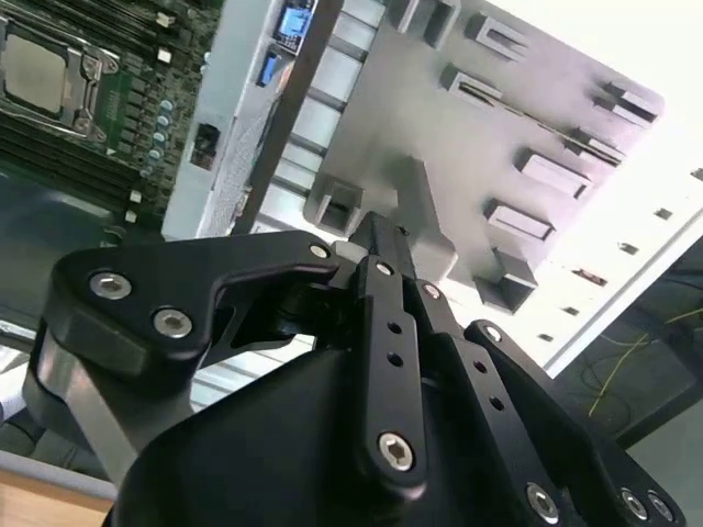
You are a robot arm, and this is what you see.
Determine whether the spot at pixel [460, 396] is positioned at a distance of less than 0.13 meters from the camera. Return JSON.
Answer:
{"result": true}
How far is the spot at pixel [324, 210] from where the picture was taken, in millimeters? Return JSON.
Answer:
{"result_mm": 337}
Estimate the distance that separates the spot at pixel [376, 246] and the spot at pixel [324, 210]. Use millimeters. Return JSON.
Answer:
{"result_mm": 198}
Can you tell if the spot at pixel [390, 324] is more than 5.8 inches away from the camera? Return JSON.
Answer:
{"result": false}
